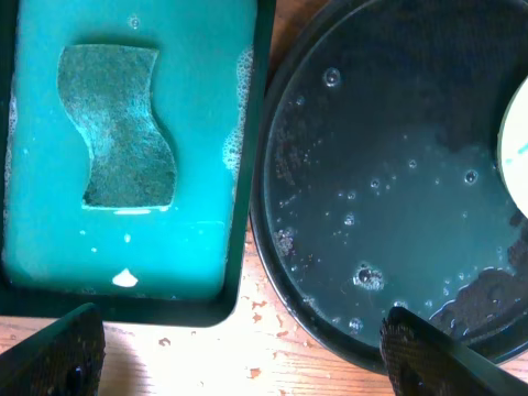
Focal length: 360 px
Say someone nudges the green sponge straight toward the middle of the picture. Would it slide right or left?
right
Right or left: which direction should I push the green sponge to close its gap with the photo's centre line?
right
